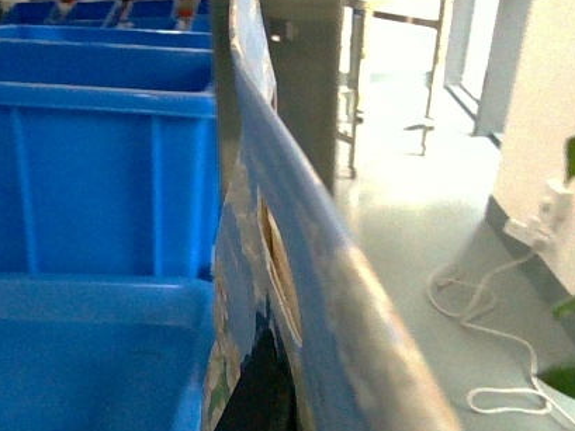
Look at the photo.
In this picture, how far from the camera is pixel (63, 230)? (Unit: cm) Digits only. 40.7
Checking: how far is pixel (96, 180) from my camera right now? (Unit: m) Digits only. 0.392
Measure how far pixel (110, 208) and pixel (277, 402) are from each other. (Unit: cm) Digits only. 34.9
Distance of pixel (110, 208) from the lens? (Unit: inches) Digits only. 15.8
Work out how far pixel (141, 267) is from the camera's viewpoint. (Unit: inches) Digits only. 16.5
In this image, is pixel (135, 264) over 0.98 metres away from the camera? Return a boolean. False
